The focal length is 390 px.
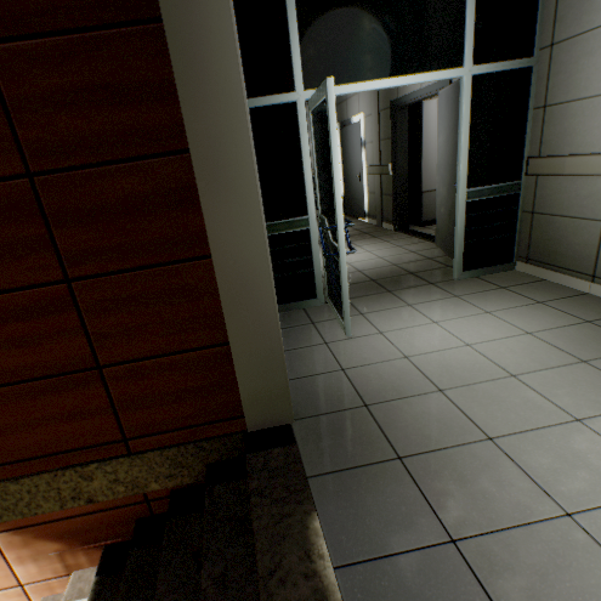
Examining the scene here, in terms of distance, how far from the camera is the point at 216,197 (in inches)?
74.9

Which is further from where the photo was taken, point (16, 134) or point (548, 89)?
point (548, 89)

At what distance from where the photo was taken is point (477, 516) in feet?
5.40

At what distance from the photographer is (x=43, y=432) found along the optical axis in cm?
210

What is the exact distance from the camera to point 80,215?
1.83 m

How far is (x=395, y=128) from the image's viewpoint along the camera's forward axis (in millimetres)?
7108

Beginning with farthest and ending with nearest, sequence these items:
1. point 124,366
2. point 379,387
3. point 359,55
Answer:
point 359,55, point 379,387, point 124,366

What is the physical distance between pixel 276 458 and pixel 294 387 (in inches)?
28.6

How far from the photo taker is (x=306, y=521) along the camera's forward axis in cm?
168

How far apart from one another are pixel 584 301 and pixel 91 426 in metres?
4.06

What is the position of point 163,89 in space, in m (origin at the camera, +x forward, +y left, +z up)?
(1.76, 0.61, 0.93)

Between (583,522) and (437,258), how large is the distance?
14.1 ft

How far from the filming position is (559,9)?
12.3ft

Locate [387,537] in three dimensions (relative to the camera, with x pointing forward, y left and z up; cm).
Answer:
(158, -36, -99)

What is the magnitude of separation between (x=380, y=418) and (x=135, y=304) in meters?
1.56

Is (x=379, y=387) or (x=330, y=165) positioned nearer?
(x=379, y=387)

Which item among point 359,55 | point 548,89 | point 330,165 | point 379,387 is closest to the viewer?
point 379,387

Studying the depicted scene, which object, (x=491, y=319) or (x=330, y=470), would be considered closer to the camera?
(x=330, y=470)

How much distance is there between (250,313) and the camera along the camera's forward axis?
2.11m

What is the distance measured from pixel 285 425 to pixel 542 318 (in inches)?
95.1

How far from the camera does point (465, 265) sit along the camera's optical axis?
4574mm

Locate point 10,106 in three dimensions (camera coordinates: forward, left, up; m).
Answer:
(1.65, 1.25, 0.83)

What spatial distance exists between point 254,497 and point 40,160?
187cm
